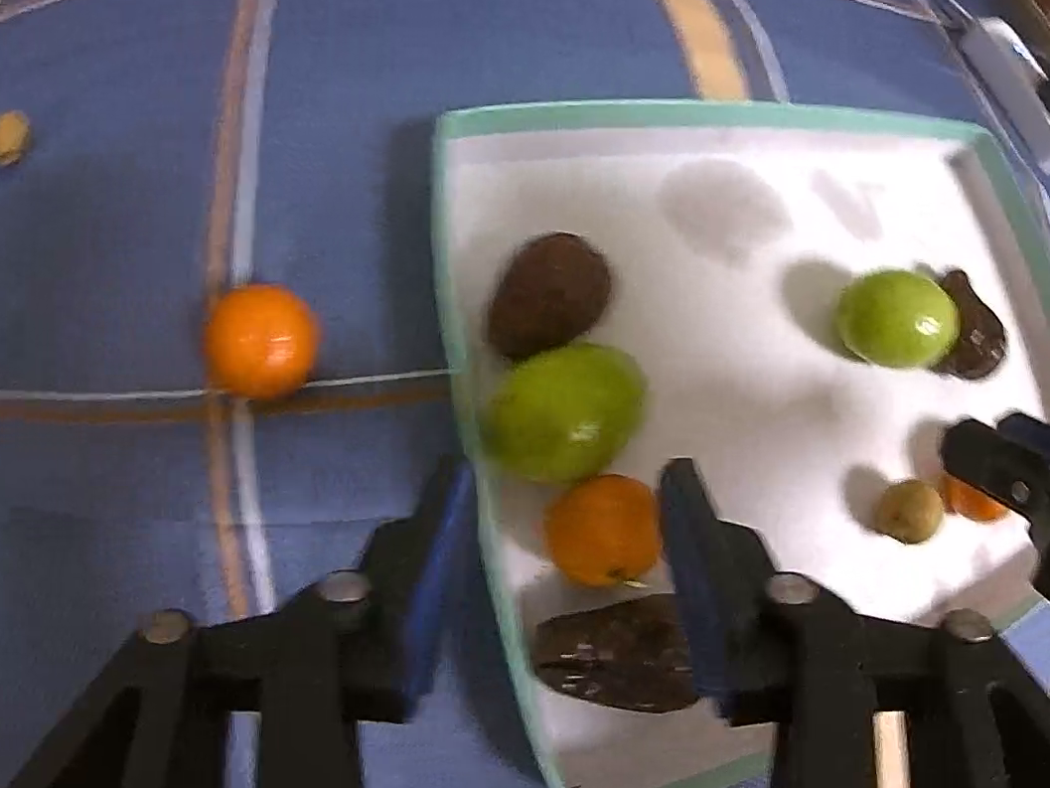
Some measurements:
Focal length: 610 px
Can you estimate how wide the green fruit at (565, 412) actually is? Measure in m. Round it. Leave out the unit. 0.05
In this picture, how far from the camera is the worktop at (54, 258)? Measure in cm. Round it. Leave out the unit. 18
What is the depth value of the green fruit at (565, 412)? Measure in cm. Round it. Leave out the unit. 16
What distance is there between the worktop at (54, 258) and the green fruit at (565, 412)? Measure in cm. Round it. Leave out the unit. 20
